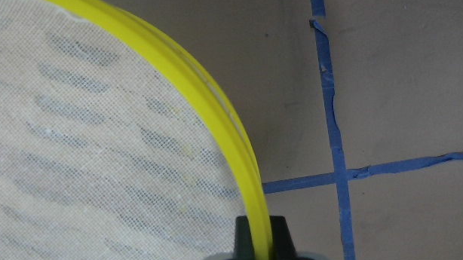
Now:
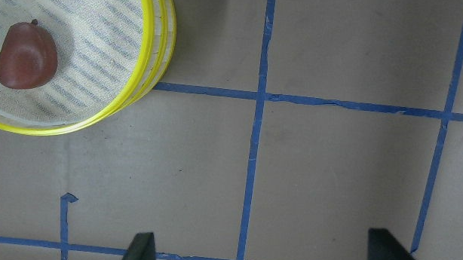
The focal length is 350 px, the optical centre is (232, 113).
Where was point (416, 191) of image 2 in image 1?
out of view
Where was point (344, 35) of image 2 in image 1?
[442, 58]
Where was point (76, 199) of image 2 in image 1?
out of view
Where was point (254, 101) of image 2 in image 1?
[333, 185]
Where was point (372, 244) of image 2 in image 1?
on the gripper
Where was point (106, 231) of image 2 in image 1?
out of view
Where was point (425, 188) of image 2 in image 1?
out of view
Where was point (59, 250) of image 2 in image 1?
out of view
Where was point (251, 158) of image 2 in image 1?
out of view
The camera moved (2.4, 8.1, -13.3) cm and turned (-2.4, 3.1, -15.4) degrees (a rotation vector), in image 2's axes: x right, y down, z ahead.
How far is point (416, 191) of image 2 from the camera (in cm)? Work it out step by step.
In image 1: out of view, so can't triangulate
Estimated depth ≈ 45.5 cm
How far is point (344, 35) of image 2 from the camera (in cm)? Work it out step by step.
In image 1: (442, 58)
Lens distortion: small
Corrected for the turn = (442, 58) rotated by (2.4, -3.1, 15.4) degrees = (427, 99)
Parallax in x = 427 - 344 = 83 px
Pixels from centre = 427 - 232 = 195 px
Depth = (focal length · move right - pixels from centre · move ahead) / parallax = (350 · 2.4 - 195 · (-13.3)) / 83 = (840 - (-2593.5)) / 83 = 3433.5 / 83 = 41.4 cm
